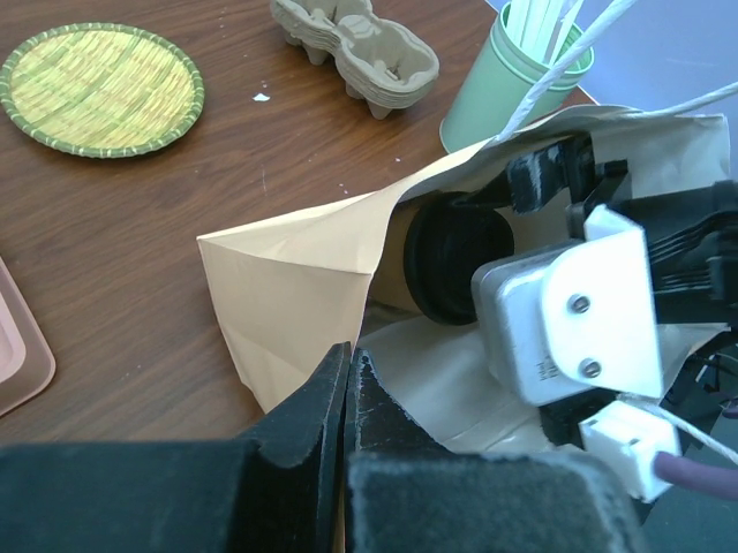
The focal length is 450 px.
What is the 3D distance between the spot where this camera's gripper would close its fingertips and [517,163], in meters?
0.094

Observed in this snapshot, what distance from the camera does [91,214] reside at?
404mm

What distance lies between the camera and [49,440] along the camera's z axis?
32.2 cm

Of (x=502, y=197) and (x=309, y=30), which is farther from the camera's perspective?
(x=309, y=30)

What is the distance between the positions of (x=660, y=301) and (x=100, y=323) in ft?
1.279

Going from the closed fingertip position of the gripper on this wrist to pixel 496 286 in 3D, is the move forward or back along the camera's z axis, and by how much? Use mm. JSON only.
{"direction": "back", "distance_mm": 22}

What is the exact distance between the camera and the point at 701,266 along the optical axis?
0.554 feet

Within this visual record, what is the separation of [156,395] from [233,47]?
417mm

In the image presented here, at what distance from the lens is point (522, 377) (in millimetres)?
125

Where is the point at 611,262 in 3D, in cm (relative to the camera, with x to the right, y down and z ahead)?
(6.3, -0.5, 12.0)

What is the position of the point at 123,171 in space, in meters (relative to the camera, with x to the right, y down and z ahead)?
(-0.244, -0.106, 0.431)

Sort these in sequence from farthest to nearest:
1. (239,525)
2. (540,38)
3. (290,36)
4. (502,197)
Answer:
(290,36) → (540,38) → (502,197) → (239,525)

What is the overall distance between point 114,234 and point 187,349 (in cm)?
12.8

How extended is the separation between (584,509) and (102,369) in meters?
0.399

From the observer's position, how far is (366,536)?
3.0cm

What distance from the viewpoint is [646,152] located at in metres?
0.221

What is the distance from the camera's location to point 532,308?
0.123m

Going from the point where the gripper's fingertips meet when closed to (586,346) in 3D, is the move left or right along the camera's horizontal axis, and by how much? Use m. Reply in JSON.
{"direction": "right", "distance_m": 0.066}

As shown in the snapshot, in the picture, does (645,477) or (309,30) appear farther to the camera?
(309,30)

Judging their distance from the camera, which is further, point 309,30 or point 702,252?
point 309,30

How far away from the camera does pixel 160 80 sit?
0.473 metres

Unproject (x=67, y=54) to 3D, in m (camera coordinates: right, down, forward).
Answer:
(-0.315, -0.230, 0.453)

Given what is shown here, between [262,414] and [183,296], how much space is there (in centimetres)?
12.4

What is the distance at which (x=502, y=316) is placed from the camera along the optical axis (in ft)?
0.407

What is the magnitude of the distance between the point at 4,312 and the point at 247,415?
188mm

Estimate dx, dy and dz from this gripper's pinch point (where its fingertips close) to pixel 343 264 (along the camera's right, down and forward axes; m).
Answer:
(-0.003, -0.030, 0.009)

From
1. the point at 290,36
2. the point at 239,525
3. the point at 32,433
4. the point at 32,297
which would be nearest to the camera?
the point at 239,525
